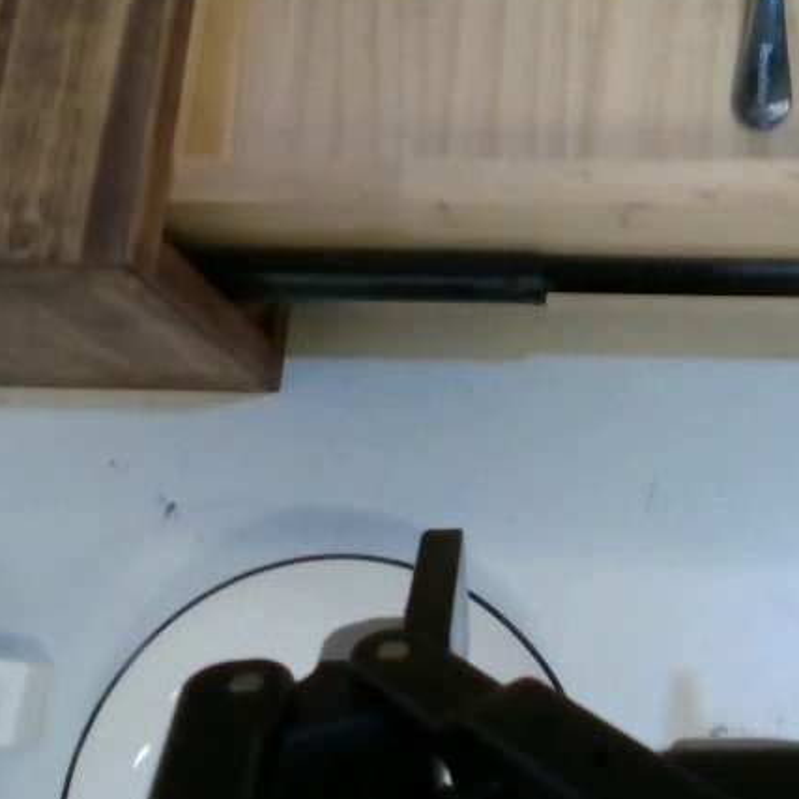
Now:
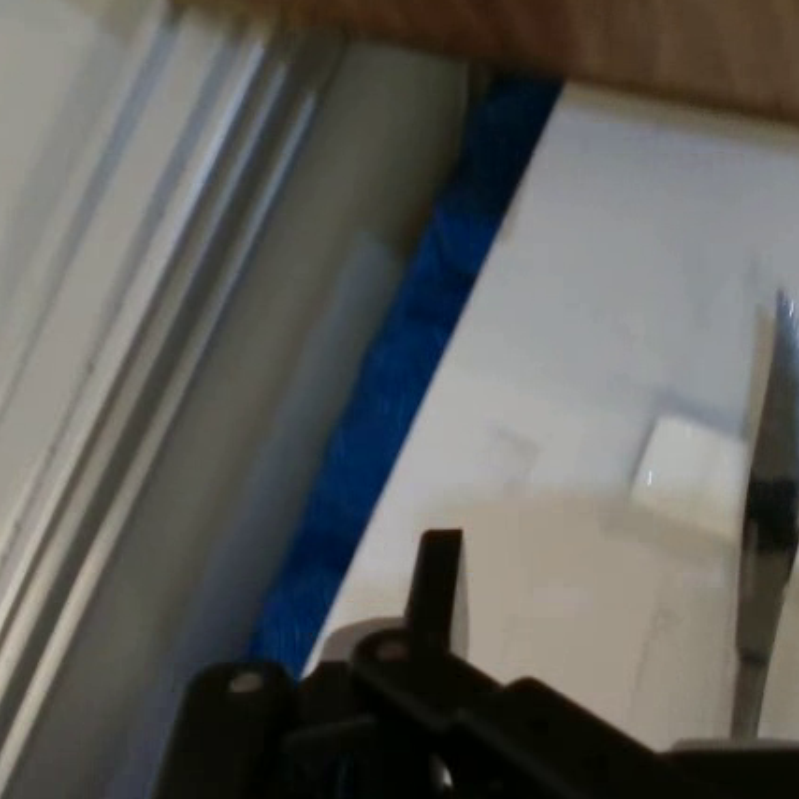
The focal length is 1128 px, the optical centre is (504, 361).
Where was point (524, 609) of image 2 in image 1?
out of view
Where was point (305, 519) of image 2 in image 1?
out of view
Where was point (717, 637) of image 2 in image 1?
out of view
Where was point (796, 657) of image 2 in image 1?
out of view
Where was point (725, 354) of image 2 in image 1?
out of view
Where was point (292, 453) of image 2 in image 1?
out of view
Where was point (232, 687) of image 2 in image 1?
on the gripper
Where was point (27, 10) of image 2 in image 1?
out of view
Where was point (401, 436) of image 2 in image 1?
out of view
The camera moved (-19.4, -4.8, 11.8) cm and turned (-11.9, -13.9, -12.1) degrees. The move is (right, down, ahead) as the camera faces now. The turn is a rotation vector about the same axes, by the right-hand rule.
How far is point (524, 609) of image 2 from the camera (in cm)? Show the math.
Same point in image 1: out of view, so can't triangulate
Depth by eye ≈ 38.4 cm
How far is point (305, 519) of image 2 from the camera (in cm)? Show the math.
Same point in image 1: out of view, so can't triangulate
Depth by eye ≈ 63.6 cm
